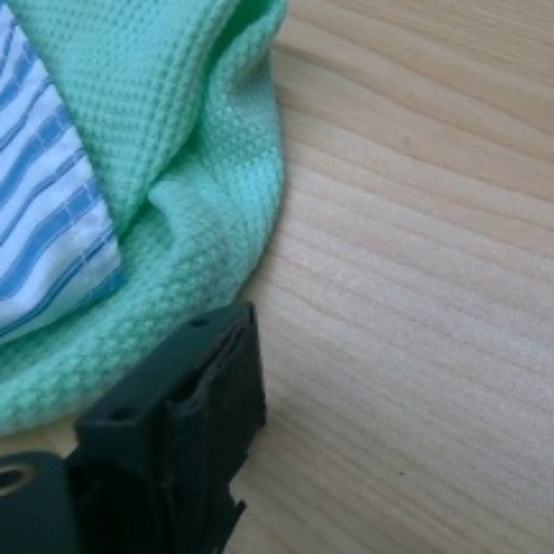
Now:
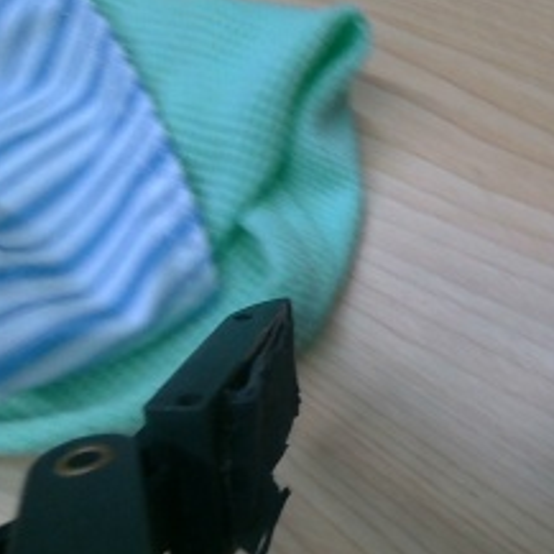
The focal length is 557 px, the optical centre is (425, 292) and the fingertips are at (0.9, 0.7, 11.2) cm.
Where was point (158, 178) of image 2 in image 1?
[53, 149]
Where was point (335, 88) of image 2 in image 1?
[250, 54]
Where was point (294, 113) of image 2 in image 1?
[207, 81]
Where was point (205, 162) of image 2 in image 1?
[106, 132]
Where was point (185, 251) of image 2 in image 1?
[84, 227]
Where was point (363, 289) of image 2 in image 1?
[282, 263]
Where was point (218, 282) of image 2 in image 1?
[121, 259]
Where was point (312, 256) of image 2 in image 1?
[226, 230]
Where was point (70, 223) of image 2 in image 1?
out of view
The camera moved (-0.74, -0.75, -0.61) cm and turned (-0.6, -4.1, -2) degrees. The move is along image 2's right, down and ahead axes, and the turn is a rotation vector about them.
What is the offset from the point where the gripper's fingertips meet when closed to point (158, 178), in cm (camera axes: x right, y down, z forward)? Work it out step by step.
Same point in image 1: (53, 149)
Lens distortion: small
With the camera's turn undone = (53, 149) rotated by (0.6, 4.1, 2) degrees = (112, 137)
Parallax in x = 112 - 158 = -46 px
Pixels from centre = 112 - 425 = -313 px
Depth = (focal length · move right - pixels from centre · move ahead) / parallax = (557 · (-0.74) - (-313) · (-0.61)) / (-46) = (-412.18 - 190.93) / (-46) = -603.11 / (-46) = 13.1 cm
Right of the camera = (x - centre x) · depth / focal length = (158 - 425) · 13.1 / 557 = -6.3 cm
Down from the camera = (y - centre y) · depth / focal length = (178 - 292) · 13.1 / 557 = -2.7 cm
From the fingertips = (right, down, depth) - fingertips = (-6.3, -2.7, 13.1) - (0.9, 0.7, 11.2) = (-7.2, -3.4, 1.9) cm
Between the fingers? no
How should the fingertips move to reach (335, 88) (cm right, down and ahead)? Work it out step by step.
Same point in image 1: (250, 54)
Lens distortion: small
With the camera's turn undone = (250, 54) rotated by (0.6, 4.1, 2) degrees = (301, 46)
Parallax in y = 46 - 88 = -42 px
Pixels from centre = 46 - 292 = -246 px
Depth = (focal length · move down - pixels from centre · move ahead) / parallax = (557 · (-0.75) - (-246) · (-0.61)) / (-42) = (-417.75 - 150.06) / (-42) = -567.81 / (-42) = 13.5 cm
Right of the camera = (x - centre x) · depth / focal length = (335 - 425) · 13.5 / 557 = -2.2 cm
Down from the camera = (y - centre y) · depth / focal length = (88 - 292) · 13.5 / 557 = -4.9 cm
From the fingertips = (right, down, depth) - fingertips = (-2.2, -4.9, 13.5) - (0.9, 0.7, 11.2) = (-3.1, -5.6, 2.3) cm
Between the fingers? no
